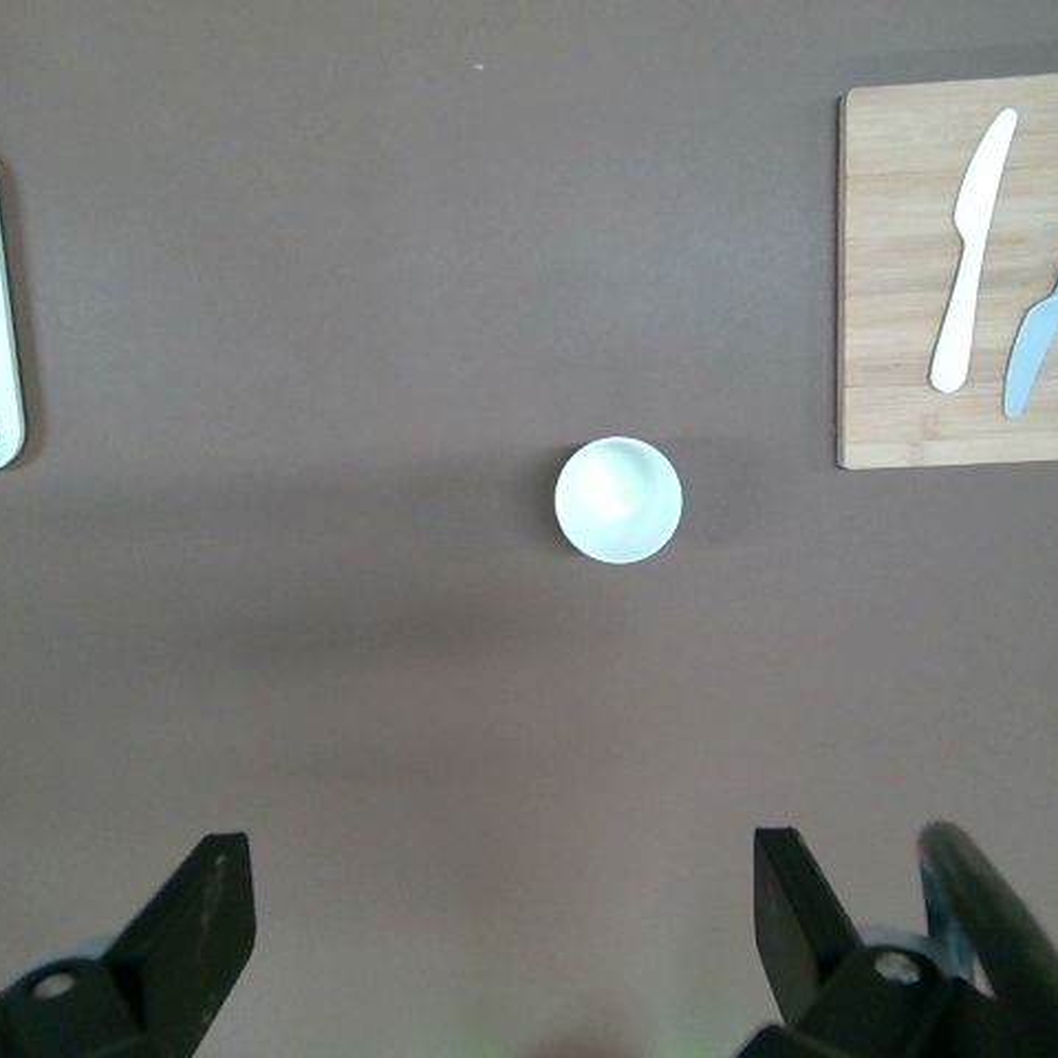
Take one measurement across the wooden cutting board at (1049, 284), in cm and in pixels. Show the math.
Actual size ≈ 24.0 cm
Edges: (1044, 76), (1054, 457)
Size in pixels = √((1054 - 1044)² + (457 - 76)²) = 381 px
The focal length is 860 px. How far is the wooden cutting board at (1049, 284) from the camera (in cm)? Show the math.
Depth = focal length × actual size / size in pixels = 860 × 24.0 / 381 = 54.2 cm
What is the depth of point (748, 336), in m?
0.574
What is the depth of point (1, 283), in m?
0.576
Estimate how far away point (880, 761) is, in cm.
62.9
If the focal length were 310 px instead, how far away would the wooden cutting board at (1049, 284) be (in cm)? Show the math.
Depth = focal length × actual size / size in pixels = 310 × 24.0 / 381 = 19.5 cm
